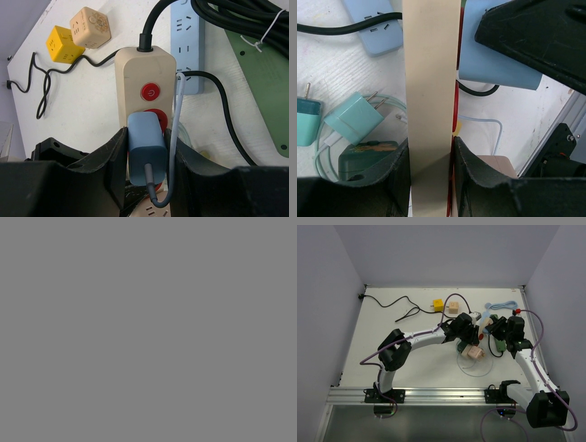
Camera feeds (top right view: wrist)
Measured from the camera, is the teal plug at (353, 118) farther than the spot at pixel (484, 28)? True or false?
true
The spot at pixel (480, 129) from the teal plug at (353, 118), distance, in m?
The direct distance between the spot at pixel (480, 129) and the teal plug at (353, 118) works out to 0.186 metres.
Of the spot at pixel (363, 161) and the spot at pixel (464, 184), which has the smaller depth?
In the depth comparison of the spot at pixel (363, 161) and the spot at pixel (464, 184), the closer one is the spot at pixel (464, 184).
Give me the range from the camera to the spot at pixel (480, 129). [m]
The spot at pixel (480, 129) sits 0.285 metres from the camera.
